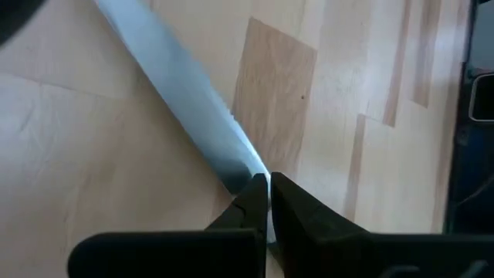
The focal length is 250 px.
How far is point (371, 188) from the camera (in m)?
0.179
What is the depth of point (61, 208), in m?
0.088
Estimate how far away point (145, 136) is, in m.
0.101
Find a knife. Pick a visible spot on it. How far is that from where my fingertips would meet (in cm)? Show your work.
Where the fingertips would meet: at (271, 185), depth ~ 11.0 cm
Knife: at (177, 76), depth ~ 10.0 cm
Ahead = object depth - fingertip depth = 10.0 - 11.0 = -1.0 cm
Right of the fingertips ~ -3.9 cm
Down from the fingertips ~ -4.5 cm
Total distance = sqrt(ahead**2 + right**2 + down**2) = sqrt((-1.0)**2 + (-3.9)**2 + (-4.5)**2) = 6.0 cm
